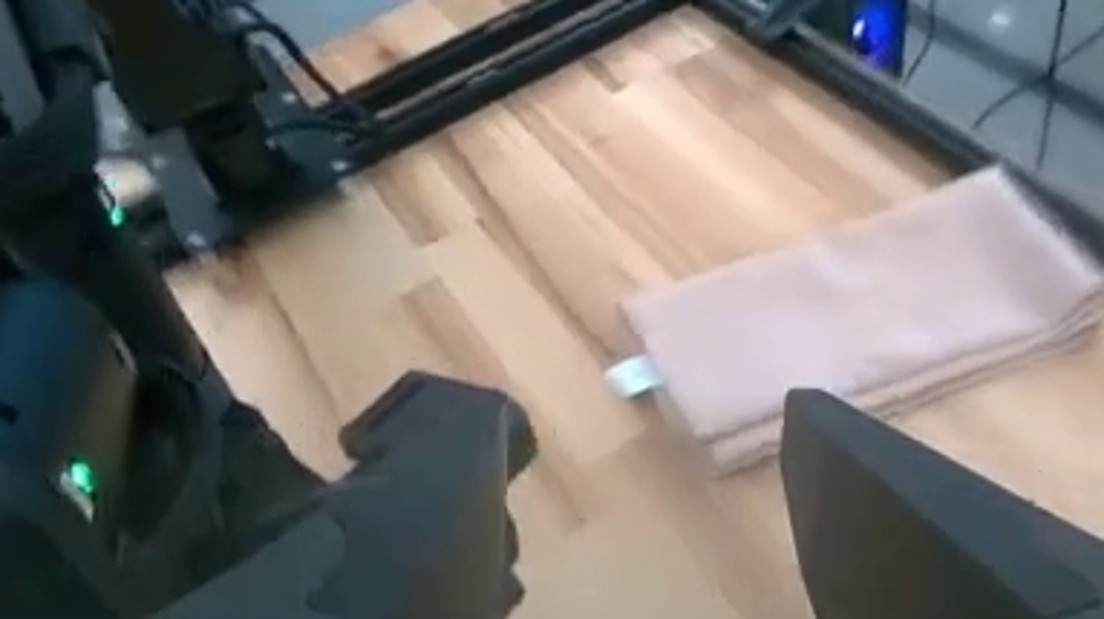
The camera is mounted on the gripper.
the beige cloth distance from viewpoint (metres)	0.506
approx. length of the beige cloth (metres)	0.232
